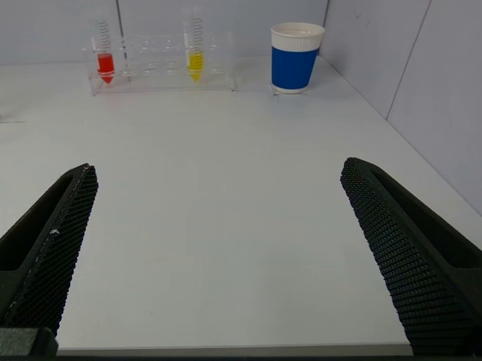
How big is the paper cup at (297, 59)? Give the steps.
Real size: about 10.9 cm
Edges: (297, 22), (297, 93)
Size in the image = 93 - 22 = 71 px
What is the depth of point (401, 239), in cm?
8.7
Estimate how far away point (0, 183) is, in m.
0.356
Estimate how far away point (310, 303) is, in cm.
23.2
